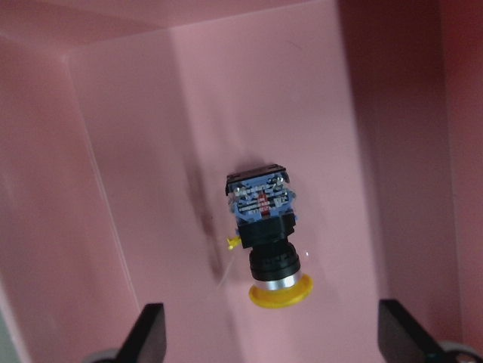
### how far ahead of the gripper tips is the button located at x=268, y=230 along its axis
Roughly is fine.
3 centimeters

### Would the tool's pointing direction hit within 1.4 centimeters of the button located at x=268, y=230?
No

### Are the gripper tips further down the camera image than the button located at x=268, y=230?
Yes

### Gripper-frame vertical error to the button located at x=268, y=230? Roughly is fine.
Up 3 centimeters

